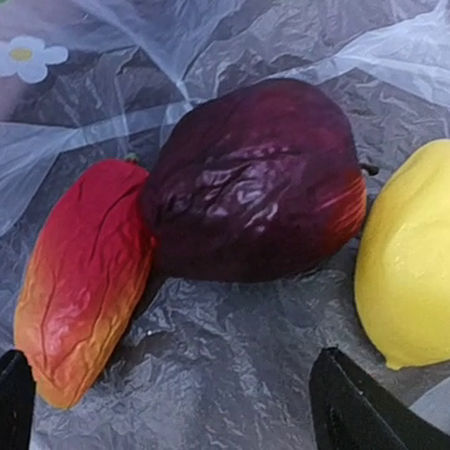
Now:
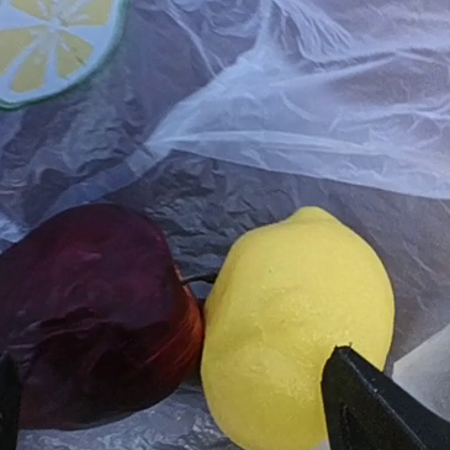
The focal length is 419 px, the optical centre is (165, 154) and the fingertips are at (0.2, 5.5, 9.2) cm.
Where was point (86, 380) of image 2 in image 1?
[265, 214]
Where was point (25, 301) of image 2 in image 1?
[224, 135]
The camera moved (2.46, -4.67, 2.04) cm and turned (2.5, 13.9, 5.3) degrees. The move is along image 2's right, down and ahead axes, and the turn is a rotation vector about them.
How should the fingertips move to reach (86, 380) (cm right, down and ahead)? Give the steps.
Match in image 1: (265, 214)
Lens distortion: too large to triangulate
Depth by eye ≈ 10.6 cm
Right of the camera ≈ -2.2 cm
Down from the camera ≈ 6.4 cm
Offset = (right, down, depth) − fingertips = (-2.2, 6.4, 10.6) − (0.2, 5.5, 9.2) = (-2.4, 0.9, 1.4) cm
Would closing now pinch that exact spot? maybe
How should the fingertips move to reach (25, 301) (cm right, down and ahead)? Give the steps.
Match in image 1: (224, 135)
Lens distortion: too large to triangulate
Depth by eye ≈ 11.4 cm
Right of the camera ≈ -4.1 cm
Down from the camera ≈ 4.4 cm
Offset = (right, down, depth) − fingertips = (-4.1, 4.4, 11.4) − (0.2, 5.5, 9.2) = (-4.3, -1.1, 2.2) cm
Would closing now pinch that exact spot? no
